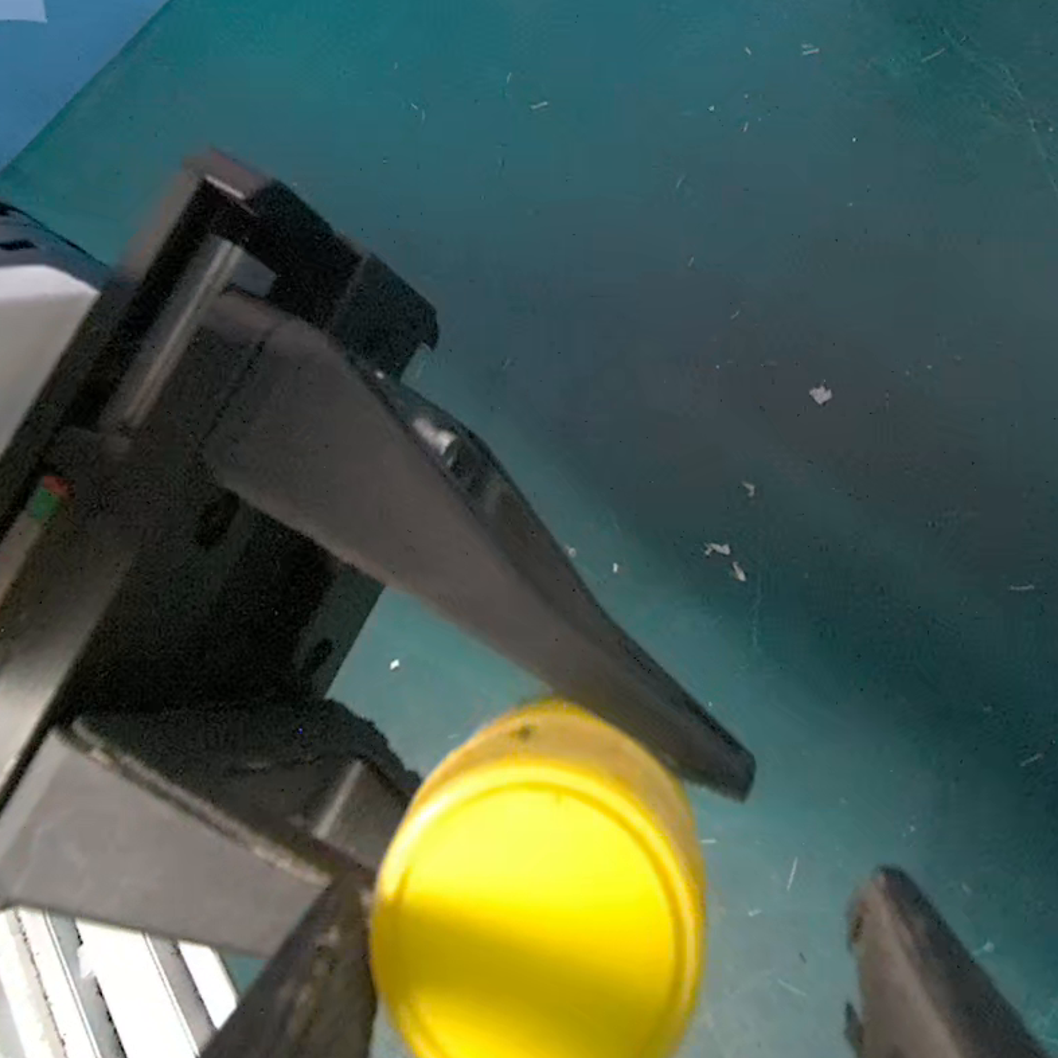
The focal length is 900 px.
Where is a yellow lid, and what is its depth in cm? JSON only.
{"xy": [541, 914], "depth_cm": 8.5}
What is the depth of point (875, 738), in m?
0.258
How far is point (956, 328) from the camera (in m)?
0.300
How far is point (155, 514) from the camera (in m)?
0.117
